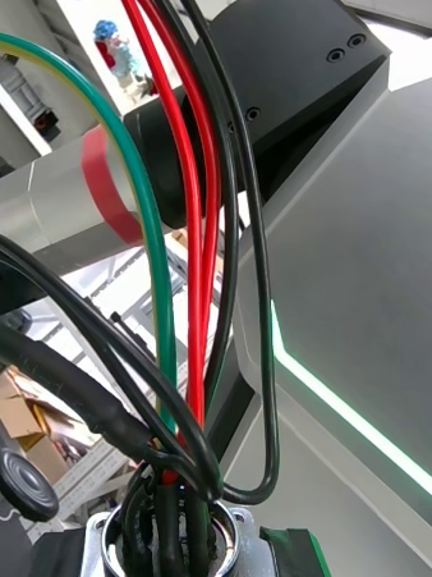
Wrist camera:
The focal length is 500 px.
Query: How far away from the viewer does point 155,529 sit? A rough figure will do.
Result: 9 cm
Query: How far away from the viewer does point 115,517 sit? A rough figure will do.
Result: 10 cm
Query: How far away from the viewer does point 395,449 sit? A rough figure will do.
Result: 15 cm
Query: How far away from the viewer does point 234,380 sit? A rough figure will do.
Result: 20 cm
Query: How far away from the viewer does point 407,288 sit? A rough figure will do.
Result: 16 cm
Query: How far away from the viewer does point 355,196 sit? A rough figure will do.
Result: 18 cm
